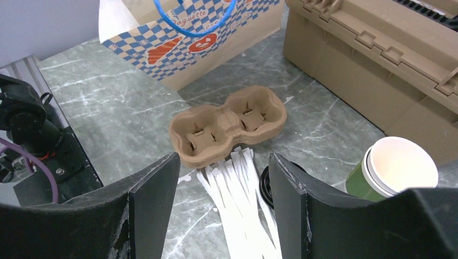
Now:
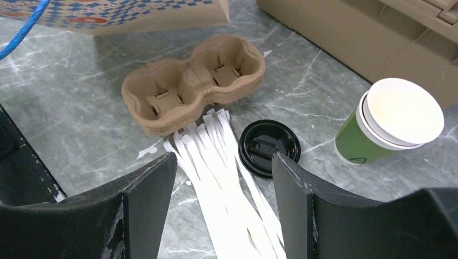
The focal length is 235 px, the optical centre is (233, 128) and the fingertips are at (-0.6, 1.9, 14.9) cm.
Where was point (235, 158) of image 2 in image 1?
[255, 192]
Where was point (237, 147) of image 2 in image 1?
[258, 182]
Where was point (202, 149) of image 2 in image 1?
[228, 181]
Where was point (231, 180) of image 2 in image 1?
[251, 210]
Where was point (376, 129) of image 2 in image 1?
[377, 180]
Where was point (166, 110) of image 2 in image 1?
[202, 147]
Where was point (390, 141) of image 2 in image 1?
[389, 192]
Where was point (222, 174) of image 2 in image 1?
[244, 204]
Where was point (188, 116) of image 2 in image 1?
[220, 154]
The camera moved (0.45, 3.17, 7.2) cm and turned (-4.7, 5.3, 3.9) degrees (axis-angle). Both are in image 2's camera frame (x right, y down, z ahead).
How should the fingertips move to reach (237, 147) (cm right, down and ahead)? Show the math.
Match in image 1: (258, 182)
Lens distortion: small
With the camera's turn undone = (258, 182) rotated by (4.7, -5.3, -3.9) degrees = (239, 161)
Disparity in y = 161 − 147 = 14 px
Pixels from centre = 161 − 128 = 33 px
Depth = (focal length × move down − pixels from centre × move ahead) / disparity = (235 × 3.17 − 33 × 7.2) / 14 = (744.95 − 237.6) / 14 = 507.35 / 14 = 36.2 cm
Right of the camera = (x − centre x) × depth / focal length = (237 − 233) × 36.2 / 235 = 0.6 cm
Down from the camera = (y − centre y) × depth / focal length = (147 − 128) × 36.2 / 235 = 2.9 cm
From the fingertips = (right, down, depth) − fingertips = (0.6, 2.9, 36.2) − (-0.6, 1.9, 14.9) = (1.2, 1.0, 21.3) cm
Between the fingers? no
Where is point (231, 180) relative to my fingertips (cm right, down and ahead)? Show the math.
Match in image 1: (251, 210)
Lens distortion: small
With the camera's turn undone = (251, 210) rotated by (4.7, -5.3, -3.9) degrees = (234, 188)
Disparity in y = 188 − 180 = 8 px, too small to triangulate
Depth by eye ≈ 34.4 cm
Right of the camera = (x − centre x) × depth / focal length = (231 − 233) × 34.4 / 235 = -0.3 cm
Down from the camera = (y − centre y) × depth / focal length = (180 − 128) × 34.4 / 235 = 7.6 cm
From the fingertips = (right, down, depth) − fingertips = (-0.3, 7.6, 34.4) − (-0.6, 1.9, 14.9) = (0.3, 5.7, 19.5) cm
Between the fingers? no
